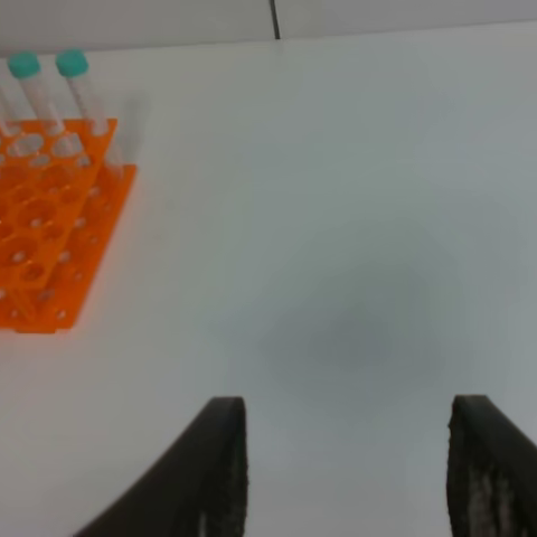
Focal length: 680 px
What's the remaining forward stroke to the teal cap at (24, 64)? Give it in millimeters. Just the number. 397
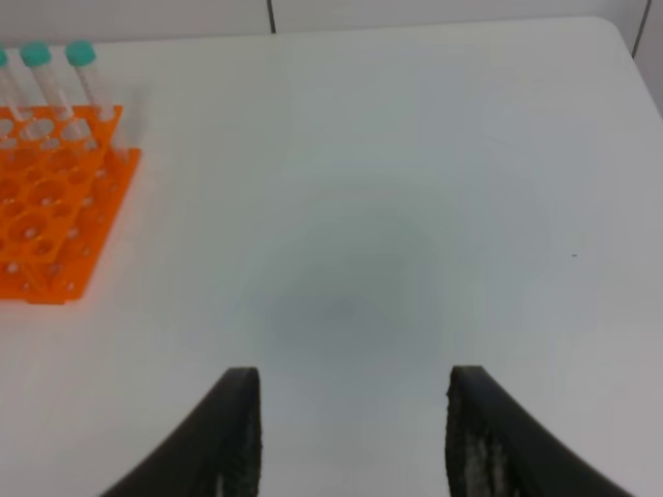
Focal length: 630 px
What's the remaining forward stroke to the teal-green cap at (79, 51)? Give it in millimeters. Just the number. 393
